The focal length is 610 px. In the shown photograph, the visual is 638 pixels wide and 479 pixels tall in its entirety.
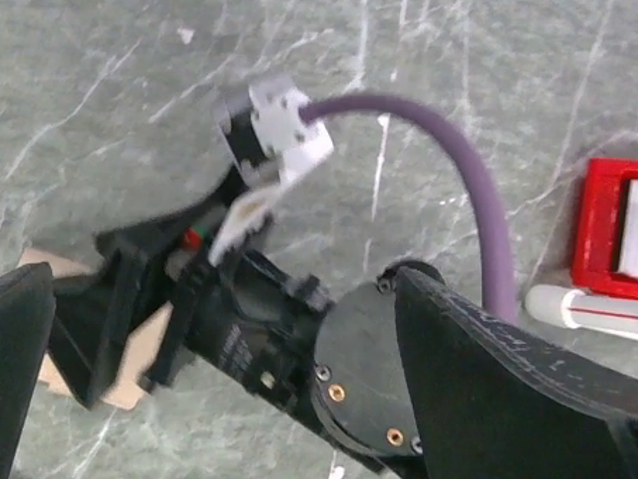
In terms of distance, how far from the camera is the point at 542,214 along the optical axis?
60.1 centimetres

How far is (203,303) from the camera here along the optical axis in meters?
0.268

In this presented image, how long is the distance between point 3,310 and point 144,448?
0.335 metres

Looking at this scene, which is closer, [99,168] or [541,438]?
[541,438]

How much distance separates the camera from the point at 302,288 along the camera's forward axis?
0.285 meters

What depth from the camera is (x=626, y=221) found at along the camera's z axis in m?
0.575

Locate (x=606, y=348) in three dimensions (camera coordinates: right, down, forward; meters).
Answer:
(0.283, 0.107, 0.647)

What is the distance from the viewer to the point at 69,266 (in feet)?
1.271

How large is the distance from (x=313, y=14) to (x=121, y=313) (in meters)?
0.315

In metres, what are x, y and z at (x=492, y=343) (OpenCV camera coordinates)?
(0.027, 0.016, 0.100)

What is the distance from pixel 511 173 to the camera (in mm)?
581

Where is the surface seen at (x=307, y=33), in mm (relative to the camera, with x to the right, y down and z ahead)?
(-10, -162, 472)

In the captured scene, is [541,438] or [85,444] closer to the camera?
[541,438]

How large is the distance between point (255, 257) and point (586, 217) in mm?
408

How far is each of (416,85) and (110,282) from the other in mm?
355

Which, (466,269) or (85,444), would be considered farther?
(466,269)

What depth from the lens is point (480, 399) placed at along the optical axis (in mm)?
100

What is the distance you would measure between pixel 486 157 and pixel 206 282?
0.374 meters

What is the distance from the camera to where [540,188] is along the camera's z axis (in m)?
0.599

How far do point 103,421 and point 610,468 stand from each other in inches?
15.37

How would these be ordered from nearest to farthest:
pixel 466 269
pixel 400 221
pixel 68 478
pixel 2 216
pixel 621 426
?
1. pixel 621 426
2. pixel 2 216
3. pixel 68 478
4. pixel 400 221
5. pixel 466 269

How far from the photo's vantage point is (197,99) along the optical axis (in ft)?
1.405

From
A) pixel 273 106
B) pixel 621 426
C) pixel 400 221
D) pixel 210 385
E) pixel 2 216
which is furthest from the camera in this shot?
pixel 400 221
